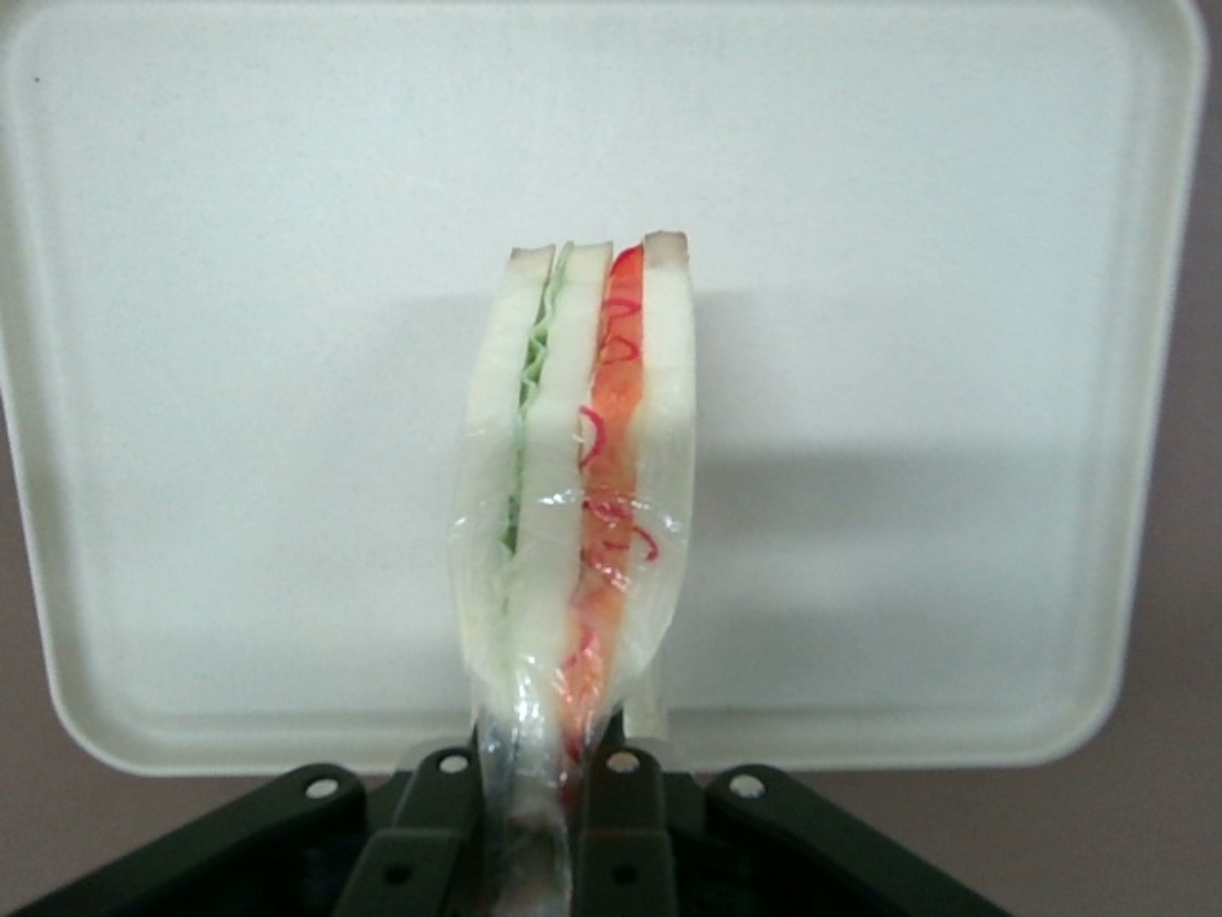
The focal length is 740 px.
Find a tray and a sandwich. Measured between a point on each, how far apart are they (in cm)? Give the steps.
Tray: pixel (230, 383), depth ≈ 24.8 cm
Sandwich: pixel (579, 478), depth ≈ 15.0 cm
Difference across the image ≈ 12.6 cm
Depth difference = 24.8 − 15.0 = 9.8 cm
Straight-line distance = √(difference across the image² + depth difference²) = √(12.6² + 9.8²) = 16.0 cm
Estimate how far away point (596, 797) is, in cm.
10.8
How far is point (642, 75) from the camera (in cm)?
23.1
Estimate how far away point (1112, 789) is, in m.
0.280
